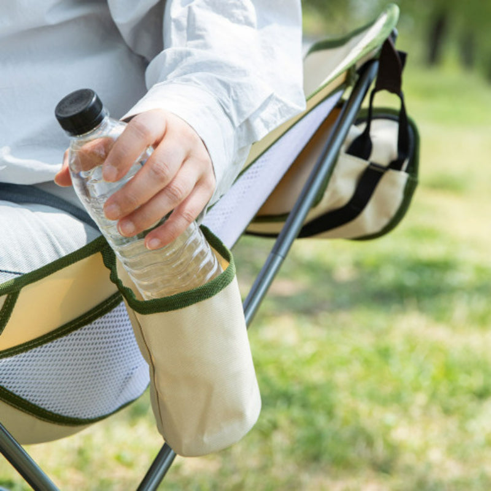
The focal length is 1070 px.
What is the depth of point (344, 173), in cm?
100.6
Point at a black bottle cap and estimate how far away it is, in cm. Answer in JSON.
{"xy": [80, 112], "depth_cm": 65.2}
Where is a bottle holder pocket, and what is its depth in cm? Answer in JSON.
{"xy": [196, 359], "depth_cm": 72.8}
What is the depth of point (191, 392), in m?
0.741
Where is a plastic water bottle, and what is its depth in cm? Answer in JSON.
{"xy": [95, 192], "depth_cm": 71.3}
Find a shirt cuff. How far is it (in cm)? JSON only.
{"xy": [199, 121], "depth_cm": 71.7}
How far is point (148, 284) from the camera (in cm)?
76.1
